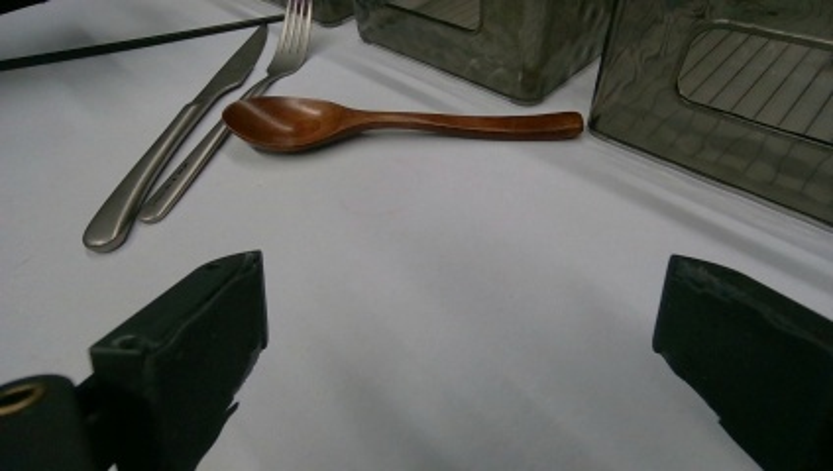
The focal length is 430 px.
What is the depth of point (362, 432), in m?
0.128
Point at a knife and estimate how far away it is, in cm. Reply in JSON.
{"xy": [105, 234], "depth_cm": 19.1}
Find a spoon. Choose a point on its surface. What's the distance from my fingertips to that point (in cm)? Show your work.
Where the fingertips would meet: pixel (449, 260), depth ~ 11.2 cm
Spoon: pixel (281, 122), depth ~ 21.7 cm
Ahead = object depth - fingertip depth = 21.7 - 11.2 = 10.5 cm
Right of the fingertips ~ -7.7 cm
Down from the fingertips ~ -6.4 cm
Distance = sqrt(ahead**2 + right**2 + down**2) = sqrt(10.5**2 + (-7.7)**2 + (-6.4)**2) = 14.5 cm
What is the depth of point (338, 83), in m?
0.266
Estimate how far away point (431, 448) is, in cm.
12.3
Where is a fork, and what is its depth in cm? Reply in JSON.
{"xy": [293, 44], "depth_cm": 29.7}
